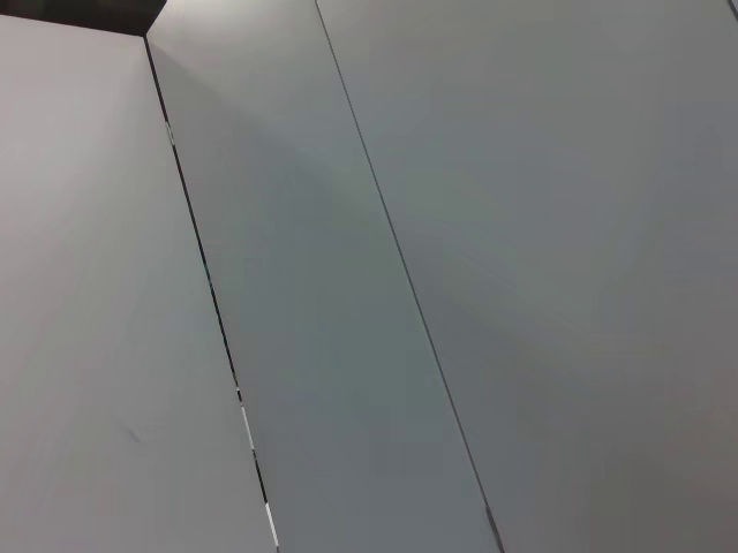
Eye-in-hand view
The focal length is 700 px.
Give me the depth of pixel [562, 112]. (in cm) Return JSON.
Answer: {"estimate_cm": 53.2}
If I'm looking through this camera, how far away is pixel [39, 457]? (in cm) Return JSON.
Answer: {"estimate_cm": 88.9}
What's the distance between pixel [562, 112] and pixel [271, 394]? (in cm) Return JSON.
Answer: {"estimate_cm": 63.5}
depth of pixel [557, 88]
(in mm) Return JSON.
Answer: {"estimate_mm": 534}
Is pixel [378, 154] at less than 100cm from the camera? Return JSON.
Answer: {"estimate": true}
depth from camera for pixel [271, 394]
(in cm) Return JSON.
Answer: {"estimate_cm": 101.2}
